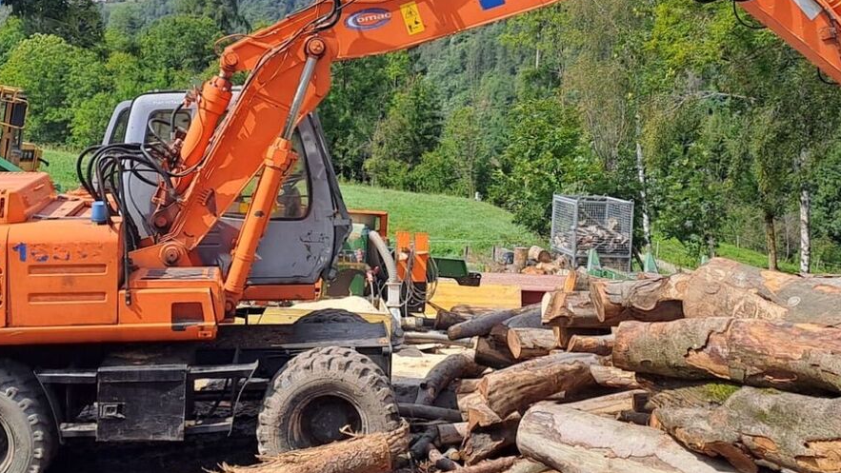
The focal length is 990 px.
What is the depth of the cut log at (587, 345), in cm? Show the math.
Endpoints: (568, 339), (613, 346)
Actual size ≈ 31.7 cm
Size in pixels = √((613 - 568)² + (346 - 339)²) = 46 px
Depth = focal length × actual size / size in pixels = 990 × 31.7 / 46 = 682.2 cm
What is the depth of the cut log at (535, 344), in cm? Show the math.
Endpoints: (507, 344), (558, 342)
Actual size ≈ 40.4 cm
Size in pixels = √((558 - 507)² + (344 - 342)²) = 51 px
Depth = focal length × actual size / size in pixels = 990 × 40.4 / 51 = 784.2 cm
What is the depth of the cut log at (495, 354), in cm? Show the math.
Endpoints: (474, 359), (514, 359)
Actual size ≈ 34.2 cm
Size in pixels = 514 - 474 = 40 px
Depth = focal length × actual size / size in pixels = 990 × 34.2 / 40 = 846.5 cm
